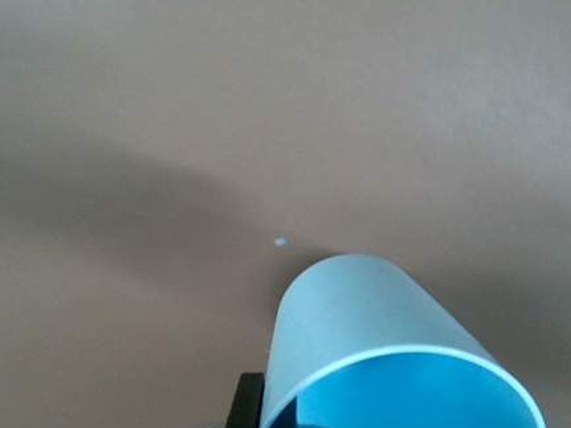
**Question:** Taking 30 centimetres as the threshold, is the sky blue cup seen at (403, 394) beyond it from the camera? Answer yes or no.
**Answer:** No

**Question:** camera to the surface at (460, 40) distance pls
Use cm. No need to be exact. Write numbers in words.
**Answer:** Thirty-four centimetres

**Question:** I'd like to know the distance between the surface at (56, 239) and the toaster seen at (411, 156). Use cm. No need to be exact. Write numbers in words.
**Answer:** Not in the image

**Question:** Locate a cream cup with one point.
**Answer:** No cream cup in view

